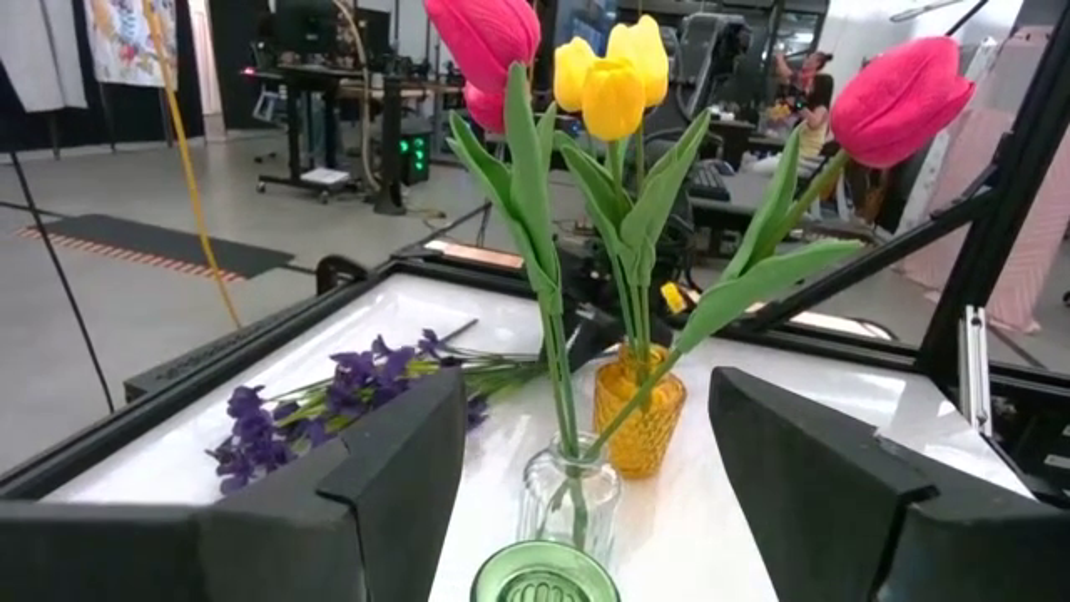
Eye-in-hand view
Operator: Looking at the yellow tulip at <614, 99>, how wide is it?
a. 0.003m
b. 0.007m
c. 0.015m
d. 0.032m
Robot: d
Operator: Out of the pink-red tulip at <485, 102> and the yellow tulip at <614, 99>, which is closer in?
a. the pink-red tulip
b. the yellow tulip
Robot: a
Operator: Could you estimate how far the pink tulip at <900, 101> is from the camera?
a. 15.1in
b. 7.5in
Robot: b
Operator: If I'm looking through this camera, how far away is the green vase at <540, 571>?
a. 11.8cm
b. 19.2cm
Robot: b
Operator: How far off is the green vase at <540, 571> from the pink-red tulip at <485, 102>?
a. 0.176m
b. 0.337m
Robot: a
